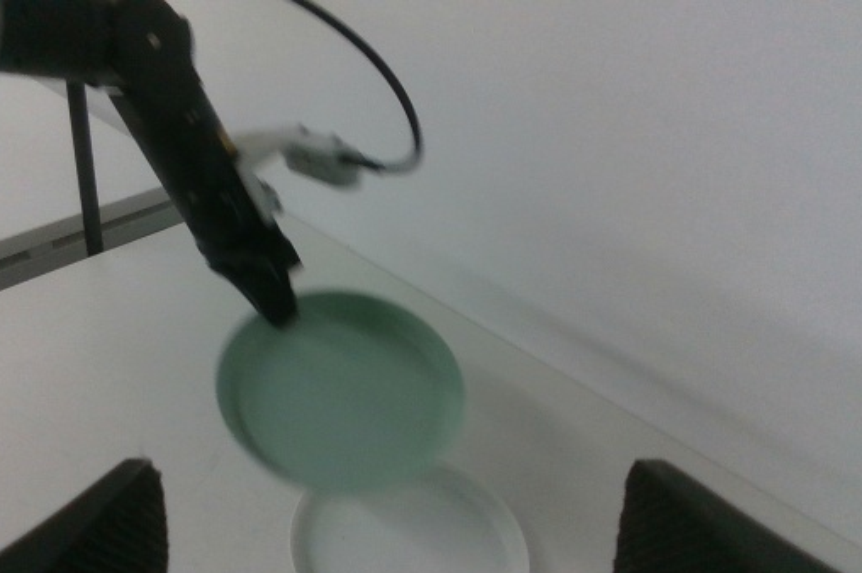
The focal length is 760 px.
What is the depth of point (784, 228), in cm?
57.3
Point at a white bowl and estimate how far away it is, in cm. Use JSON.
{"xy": [409, 546], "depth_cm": 59.3}
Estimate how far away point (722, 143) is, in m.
0.579
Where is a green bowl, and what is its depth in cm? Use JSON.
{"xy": [347, 392], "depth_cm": 56.8}
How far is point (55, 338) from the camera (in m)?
0.773
